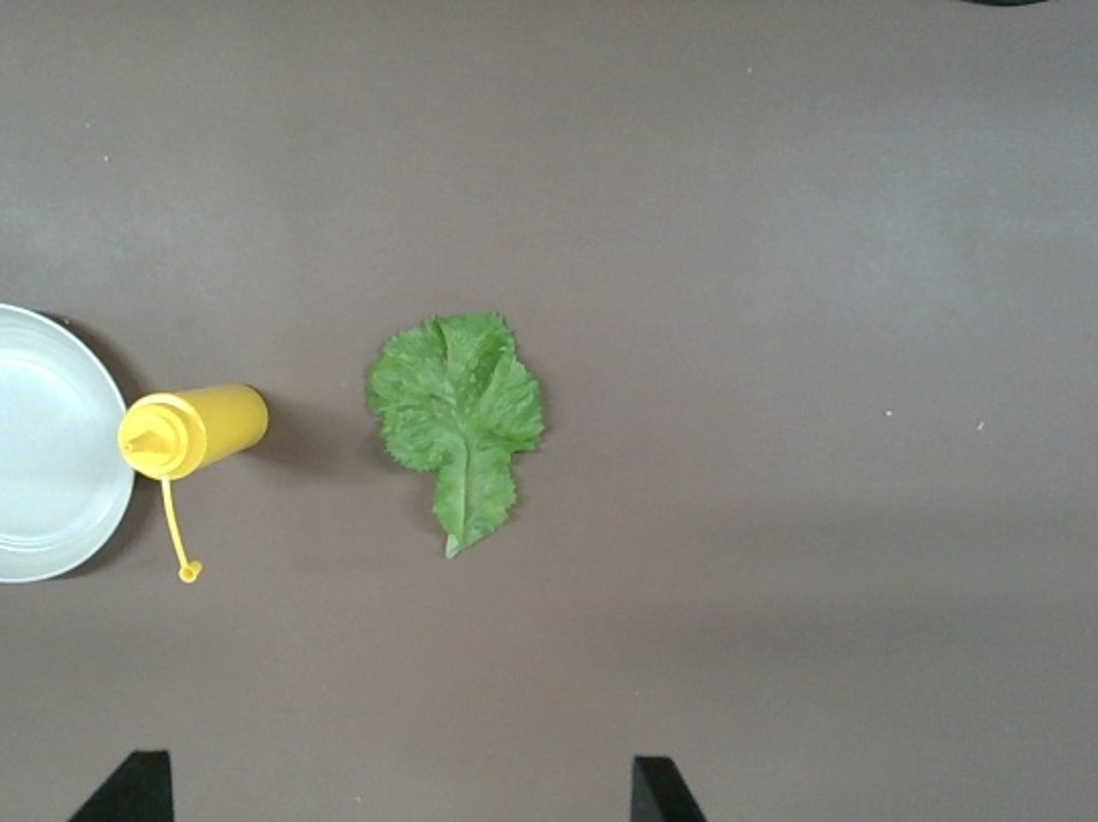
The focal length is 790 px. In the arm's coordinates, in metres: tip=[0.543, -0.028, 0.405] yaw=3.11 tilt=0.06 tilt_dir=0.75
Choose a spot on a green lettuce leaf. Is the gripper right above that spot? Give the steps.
Green lettuce leaf: at (452, 395)
Spot straight below the gripper: (463, 487)
Offset right in the image ≈ -0.006 m
Offset up in the image ≈ 0.063 m
Image right, in the arm's axes = (cos(yaw), sin(yaw)) = (cos(3.11), sin(3.11)) = (-1.000, 0.032)
Image up, in the arm's axes = (-sin(yaw), cos(yaw)) = (-0.032, -1.000)
Move = offset right × image right + offset up × image up = -0.006 × (-1.000, 0.032) + 0.063 × (-0.032, -1.000) = (0.004, -0.063) m
Target = tip + move = (0.543, -0.028) + (0.004, -0.063) = (0.547, -0.091) m
Length of the move = √(0.004² + (-0.063)²) = 0.063 m
Lined up (within 0.02 m)? 0.063 ≥ 0.02, so no
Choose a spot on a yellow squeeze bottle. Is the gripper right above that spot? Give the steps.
Yellow squeeze bottle: at (175, 434)
Spot straight below the gripper: (463, 487)
Offset right in the image ≈ -0.149 m
Offset up in the image ≈ 0.049 m
Image right, in the arm's axes = (cos(yaw), sin(yaw)) = (cos(3.11), sin(3.11)) = (-1.000, 0.032)
Image up, in the arm's axes = (-sin(yaw), cos(yaw)) = (-0.032, -1.000)
Move = offset right × image right + offset up × image up = -0.149 × (-1.000, 0.032) + 0.049 × (-0.032, -1.000) = (0.147, -0.054) m
Target = tip + move = (0.543, -0.028) + (0.147, -0.054) = (0.690, -0.082) m
Length of the move = √(0.147² + (-0.054)²) = 0.157 m
Lined up (within 0.02 m)? 0.157 ≥ 0.02, so no
